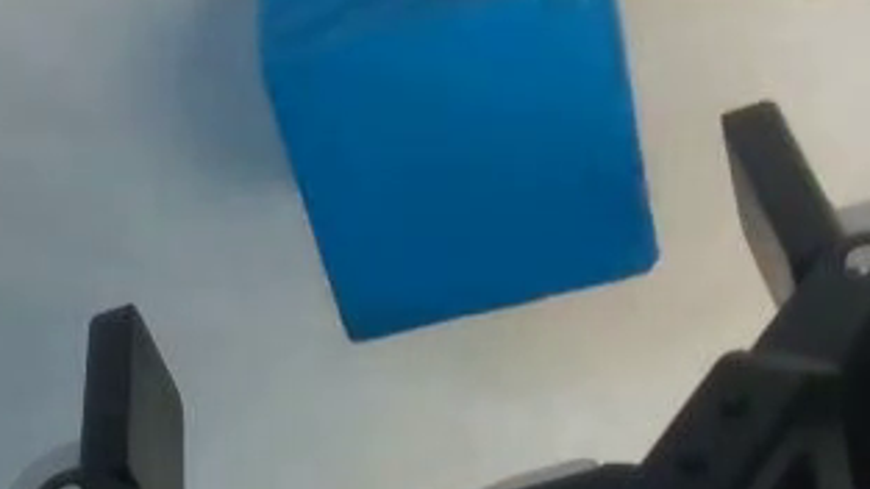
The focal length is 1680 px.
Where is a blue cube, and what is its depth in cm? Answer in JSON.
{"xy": [443, 54], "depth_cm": 22.7}
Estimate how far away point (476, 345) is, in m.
0.32
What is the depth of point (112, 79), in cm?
28.6
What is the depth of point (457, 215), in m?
0.24
